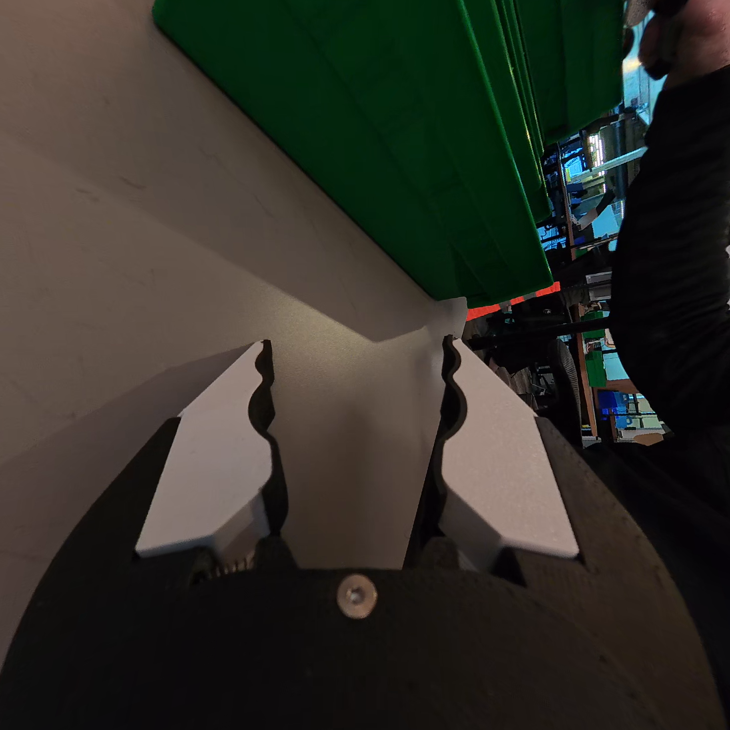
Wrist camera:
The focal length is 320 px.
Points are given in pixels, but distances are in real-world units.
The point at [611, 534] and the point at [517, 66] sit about 41.7cm from each other.
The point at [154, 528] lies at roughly 6.1cm from the camera.
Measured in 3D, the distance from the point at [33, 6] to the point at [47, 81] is 2.3cm.
